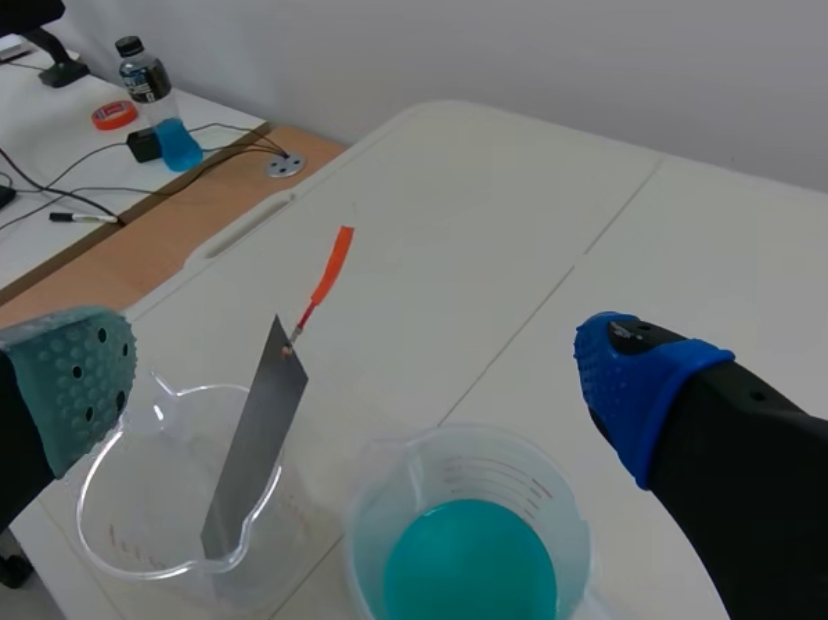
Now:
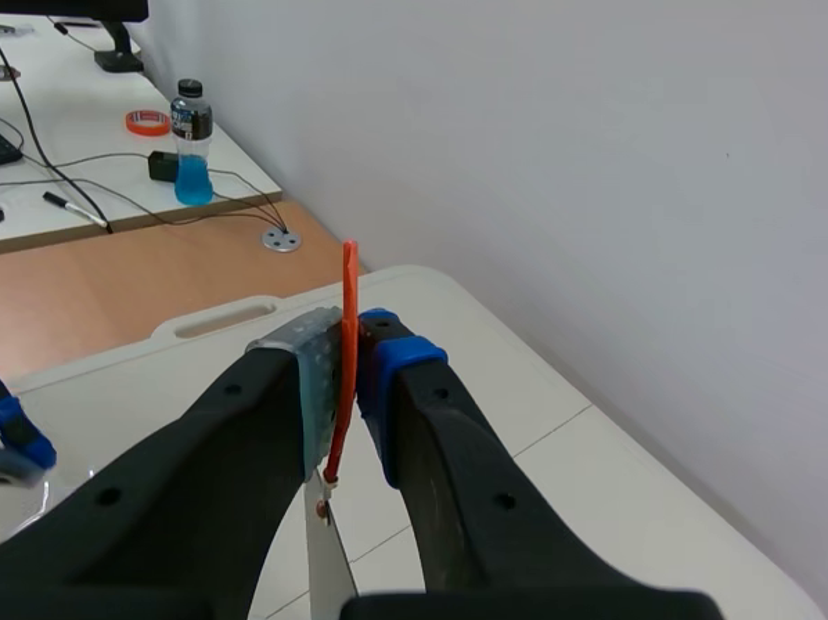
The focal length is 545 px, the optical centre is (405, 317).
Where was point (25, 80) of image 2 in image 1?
out of view
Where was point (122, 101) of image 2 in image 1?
[82, 106]
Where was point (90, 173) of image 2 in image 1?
[82, 180]
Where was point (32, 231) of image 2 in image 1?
[56, 251]
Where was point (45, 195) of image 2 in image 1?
[51, 217]
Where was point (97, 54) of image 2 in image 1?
[42, 75]
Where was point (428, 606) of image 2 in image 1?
on the gripper
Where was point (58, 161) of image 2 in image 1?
[48, 181]
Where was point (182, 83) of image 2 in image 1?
[119, 44]
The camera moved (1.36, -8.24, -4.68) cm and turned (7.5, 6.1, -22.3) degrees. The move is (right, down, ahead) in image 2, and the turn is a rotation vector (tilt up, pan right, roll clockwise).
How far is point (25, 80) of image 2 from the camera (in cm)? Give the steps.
In image 1: out of view, so can't triangulate
Depth ≈ 121.2 cm
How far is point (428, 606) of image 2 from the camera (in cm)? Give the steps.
In image 1: it moves with the camera, so can't triangulate
Depth ≈ 4.3 cm
